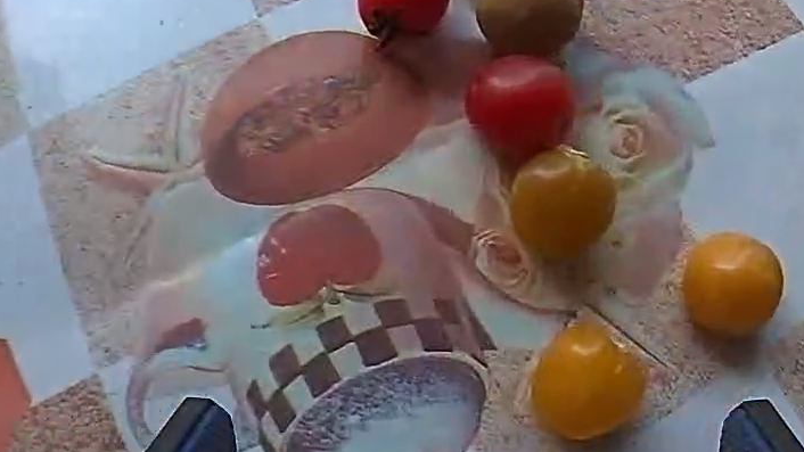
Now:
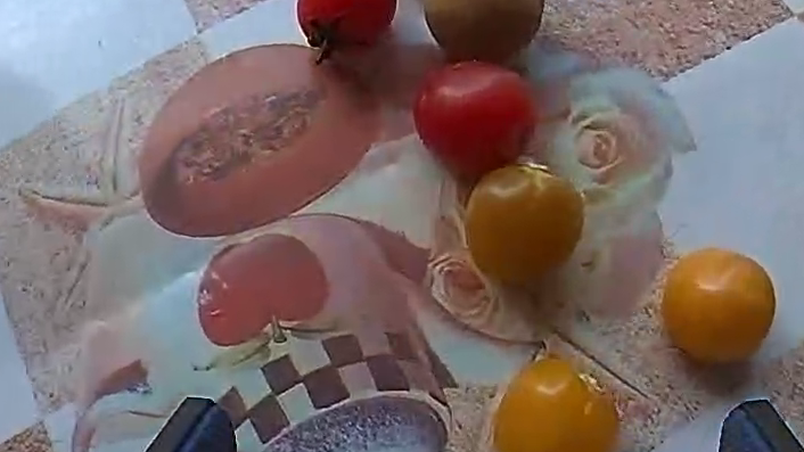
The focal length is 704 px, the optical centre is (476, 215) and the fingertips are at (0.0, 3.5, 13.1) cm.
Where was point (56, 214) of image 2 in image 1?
[117, 179]
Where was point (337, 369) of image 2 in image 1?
[387, 330]
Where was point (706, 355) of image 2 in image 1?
[721, 328]
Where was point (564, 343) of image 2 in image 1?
[593, 314]
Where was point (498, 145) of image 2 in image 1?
[541, 133]
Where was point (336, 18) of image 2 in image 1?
[395, 10]
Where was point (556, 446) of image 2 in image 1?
[587, 404]
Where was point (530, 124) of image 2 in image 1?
[569, 116]
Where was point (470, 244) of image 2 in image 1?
[513, 221]
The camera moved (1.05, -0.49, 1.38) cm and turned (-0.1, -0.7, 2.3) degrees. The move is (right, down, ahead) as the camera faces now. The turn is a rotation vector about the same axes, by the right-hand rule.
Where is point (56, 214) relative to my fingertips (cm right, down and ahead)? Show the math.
Match in image 1: (117, 179)
Lens distortion: too large to triangulate
Estimated depth ≈ 13.4 cm
Right of the camera ≈ -9.2 cm
Down from the camera ≈ 0.0 cm
From the fingertips = (right, down, depth) − fingertips = (-9.2, 0.0, 13.4) − (0.0, 3.5, 13.1) = (-9.2, -3.5, 0.3) cm
Between the fingers? no
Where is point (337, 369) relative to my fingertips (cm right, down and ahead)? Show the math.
Match in image 1: (387, 330)
Lens distortion: small
Corrected for the turn = (387, 330) rotated by (0.1, 0.7, -2.3) degrees = (400, 332)
Parallax in x = 400 − 337 = 63 px
Pixels from centre = 400 − 476 = -76 px
Depth = (focal length × move right − pixels from centre × move ahead) ÷ parallax = (704 × 1.05 − (-76) × 1.38) ÷ 63 = (739.2 − (-104.88)) ÷ 63 = 844.08 ÷ 63 = 13.4 cm
Right of the camera = (x − centre x) × depth ÷ focal length = (337 − 476) × 13.4 ÷ 704 = -2.6 cm
Down from the camera = (y − centre y) × depth ÷ focal length = (369 − 215) × 13.4 ÷ 704 = 2.9 cm
From the fingertips = (right, down, depth) − fingertips = (-2.6, 2.9, 13.4) − (0.0, 3.5, 13.1) = (-2.6, -0.6, 0.3) cm
Between the fingers? maybe
